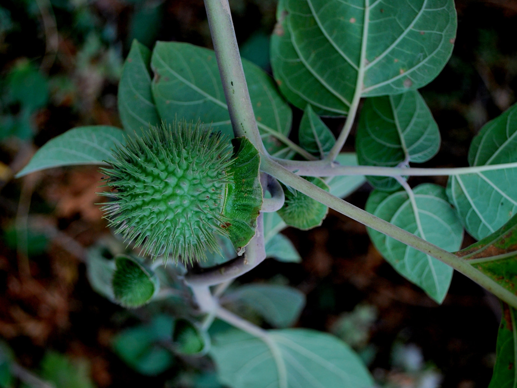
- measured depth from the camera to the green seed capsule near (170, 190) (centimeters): 16.2
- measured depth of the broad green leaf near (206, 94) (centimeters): 21.0
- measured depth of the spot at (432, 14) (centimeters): 19.1
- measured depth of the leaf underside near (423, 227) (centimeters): 22.2
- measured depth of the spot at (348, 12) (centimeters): 19.6
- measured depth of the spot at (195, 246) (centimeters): 17.6
